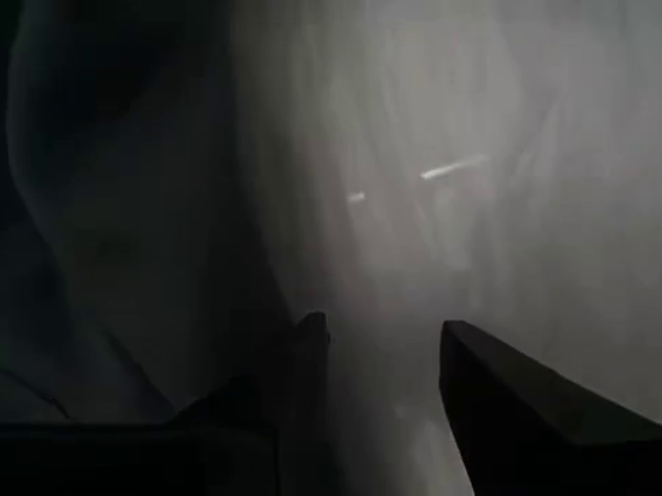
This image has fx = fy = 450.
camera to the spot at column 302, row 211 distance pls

Roughly 11.9 centimeters from the viewpoint.

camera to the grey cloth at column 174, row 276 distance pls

Roughly 12.9 centimeters from the viewpoint.

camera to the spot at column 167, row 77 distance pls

Roughly 12.5 centimeters from the viewpoint.

